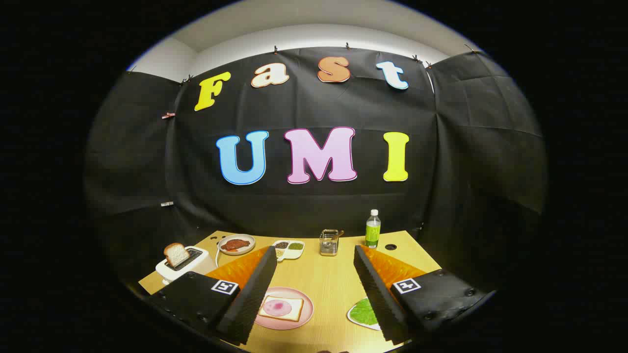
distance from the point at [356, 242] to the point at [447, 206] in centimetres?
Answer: 65.9
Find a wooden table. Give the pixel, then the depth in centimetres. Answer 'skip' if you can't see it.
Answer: [333, 279], 45.7 centimeters
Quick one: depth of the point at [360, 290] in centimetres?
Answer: 38.1
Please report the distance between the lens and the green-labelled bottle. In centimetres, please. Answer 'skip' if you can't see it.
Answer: 61.5
